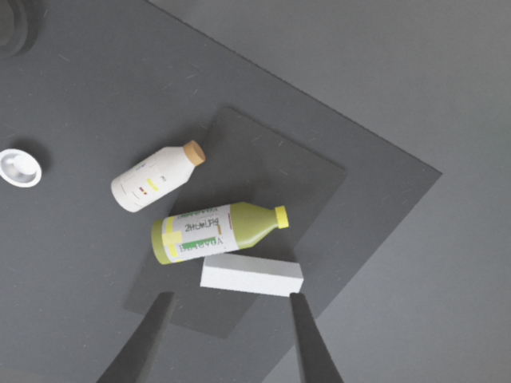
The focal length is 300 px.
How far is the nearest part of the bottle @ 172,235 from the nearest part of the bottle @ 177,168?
around 3 centimetres
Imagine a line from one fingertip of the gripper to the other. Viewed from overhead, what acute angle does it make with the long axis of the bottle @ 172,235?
around 12 deg
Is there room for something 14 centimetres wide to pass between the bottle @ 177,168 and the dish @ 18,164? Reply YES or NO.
NO
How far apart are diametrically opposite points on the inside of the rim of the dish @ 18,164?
around 4 centimetres
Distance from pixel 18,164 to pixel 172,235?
around 23 centimetres
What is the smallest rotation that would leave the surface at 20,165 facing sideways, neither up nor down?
around 89 deg
